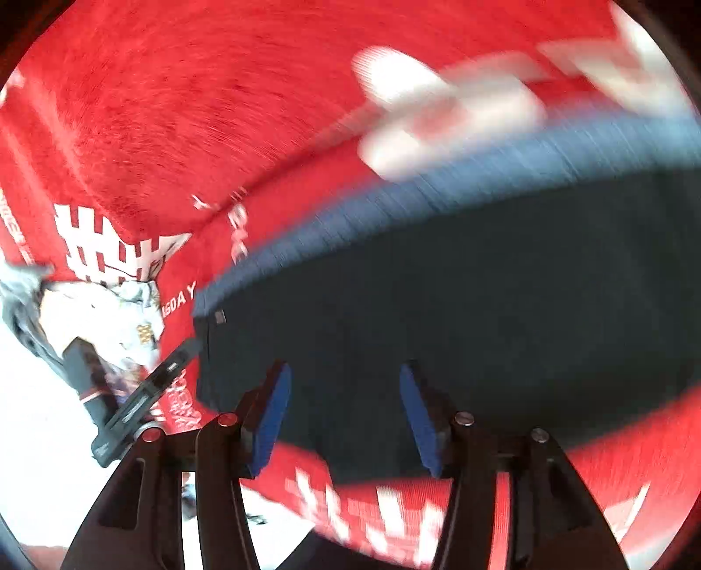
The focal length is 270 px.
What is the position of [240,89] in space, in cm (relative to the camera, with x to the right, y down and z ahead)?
(-6.3, -12.7, 11.8)

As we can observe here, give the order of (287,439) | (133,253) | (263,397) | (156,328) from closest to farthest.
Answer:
(263,397) < (287,439) < (133,253) < (156,328)

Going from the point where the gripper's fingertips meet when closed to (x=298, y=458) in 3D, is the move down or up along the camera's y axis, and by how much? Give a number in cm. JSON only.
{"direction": "down", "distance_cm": 12.5}

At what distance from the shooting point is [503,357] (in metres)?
0.12

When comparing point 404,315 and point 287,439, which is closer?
point 404,315

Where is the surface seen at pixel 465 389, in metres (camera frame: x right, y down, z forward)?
(0.070, 0.053, 0.139)

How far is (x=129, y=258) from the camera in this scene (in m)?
0.36

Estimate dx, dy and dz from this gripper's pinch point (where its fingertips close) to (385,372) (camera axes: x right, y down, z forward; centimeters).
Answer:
(2.6, 1.2, 4.1)

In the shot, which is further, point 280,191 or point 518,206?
point 280,191

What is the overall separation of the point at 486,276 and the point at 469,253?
0.02 m

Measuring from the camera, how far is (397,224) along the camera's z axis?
16.0 cm

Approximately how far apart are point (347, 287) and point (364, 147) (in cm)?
10.9

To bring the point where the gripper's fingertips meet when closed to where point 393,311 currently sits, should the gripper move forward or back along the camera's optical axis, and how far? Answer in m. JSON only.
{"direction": "forward", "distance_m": 0.035}

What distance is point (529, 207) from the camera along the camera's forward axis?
0.11 metres

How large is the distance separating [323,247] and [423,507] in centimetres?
22.1

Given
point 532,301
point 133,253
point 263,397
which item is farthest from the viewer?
point 133,253

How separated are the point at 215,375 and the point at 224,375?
0.03m

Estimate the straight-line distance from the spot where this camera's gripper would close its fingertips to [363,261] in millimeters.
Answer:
77

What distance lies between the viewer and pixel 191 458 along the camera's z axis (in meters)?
0.06

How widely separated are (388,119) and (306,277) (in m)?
0.13

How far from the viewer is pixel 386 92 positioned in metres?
0.12

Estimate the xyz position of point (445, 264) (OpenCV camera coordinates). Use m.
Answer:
(0.057, -0.019, 0.143)

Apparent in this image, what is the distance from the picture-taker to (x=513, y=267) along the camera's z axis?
0.393ft

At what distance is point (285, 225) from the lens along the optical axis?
0.24 meters

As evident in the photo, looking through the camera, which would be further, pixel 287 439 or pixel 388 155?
pixel 287 439

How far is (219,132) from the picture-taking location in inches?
5.89
